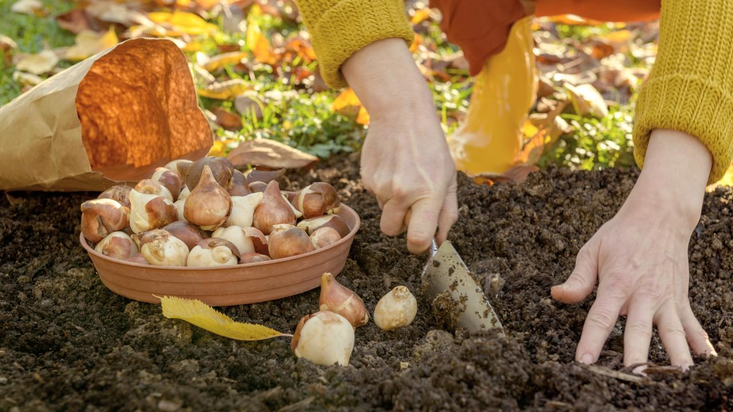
nearer the camera? the terracotta bowl or the point at 43,107 The terracotta bowl
If I'm looking through this camera, how far away is the garden trowel? 92.6 centimetres
Depth reading at the point at 161,273? 89.6 centimetres
Checking: how far is the point at 459,292 from my camera right now? 92.4 centimetres
The point at 471,301 — depth? 91.0 centimetres
What is the true 3D distance from the terracotta bowl near 227,276 to the garden trowel near 457,290? 20.9 centimetres
What's the spatial distance between the point at 161,273 and the point at 459,292? 26.7 centimetres
